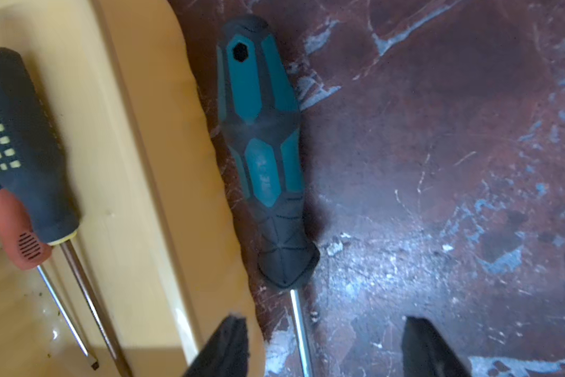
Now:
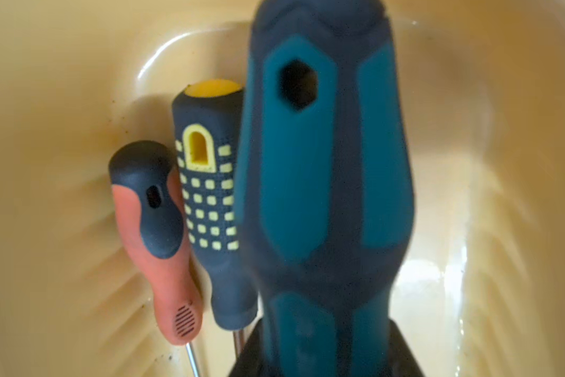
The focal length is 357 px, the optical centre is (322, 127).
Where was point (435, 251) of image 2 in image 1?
hidden
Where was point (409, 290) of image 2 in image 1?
hidden
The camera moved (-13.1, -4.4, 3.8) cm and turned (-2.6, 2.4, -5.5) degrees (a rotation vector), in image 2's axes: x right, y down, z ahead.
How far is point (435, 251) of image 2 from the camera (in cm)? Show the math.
In image 1: hidden, so can't triangulate
Depth by eye ≈ 13.7 cm
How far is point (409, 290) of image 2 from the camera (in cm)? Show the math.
In image 1: hidden, so can't triangulate
Depth by eye ≈ 14.4 cm
